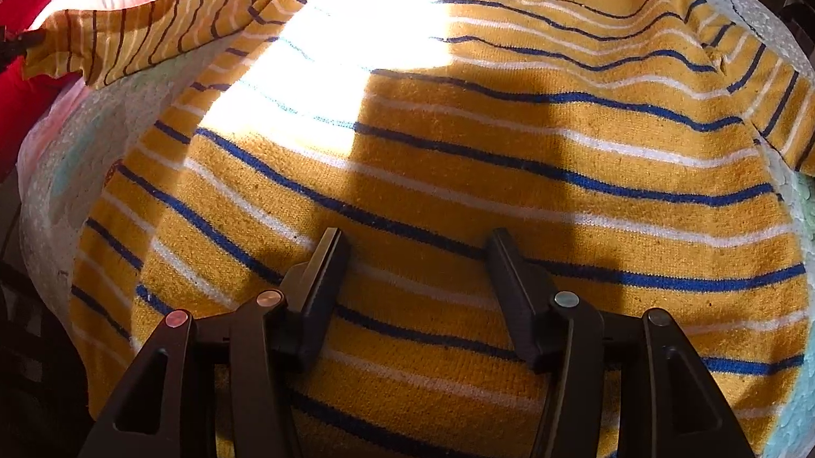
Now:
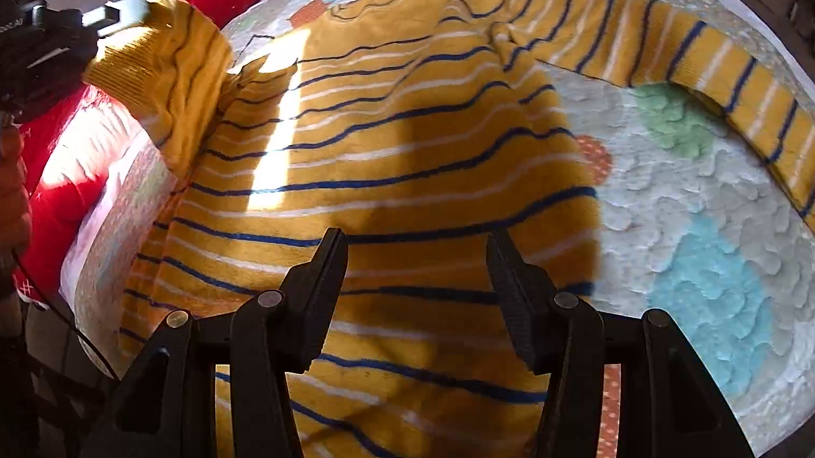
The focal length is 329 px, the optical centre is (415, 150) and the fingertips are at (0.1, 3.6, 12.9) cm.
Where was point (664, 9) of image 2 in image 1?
out of view
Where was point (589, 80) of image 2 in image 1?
[769, 147]
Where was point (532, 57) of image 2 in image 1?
[739, 100]
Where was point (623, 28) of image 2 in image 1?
[803, 113]
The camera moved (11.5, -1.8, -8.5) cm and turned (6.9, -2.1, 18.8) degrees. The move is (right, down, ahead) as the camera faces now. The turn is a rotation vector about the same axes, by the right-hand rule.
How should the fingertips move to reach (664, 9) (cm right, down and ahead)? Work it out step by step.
Match in image 1: out of view, so can't triangulate
Depth by eye ≈ 15.3 cm
Right of the camera ≈ 16.1 cm
Down from the camera ≈ -9.1 cm
Offset = (right, down, depth) − fingertips = (16.1, -9.1, 15.3) − (0.1, 3.6, 12.9) = (16.0, -12.7, 2.4) cm
Between the fingers? no
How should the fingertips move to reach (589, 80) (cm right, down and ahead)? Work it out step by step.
Match in image 1: (769, 147)
Lens distortion: too large to triangulate
Depth by eye ≈ 20.3 cm
Right of the camera ≈ 12.1 cm
Down from the camera ≈ -4.9 cm
Offset = (right, down, depth) − fingertips = (12.1, -4.9, 20.3) − (0.1, 3.6, 12.9) = (12.0, -8.5, 7.4) cm
Between the fingers? no
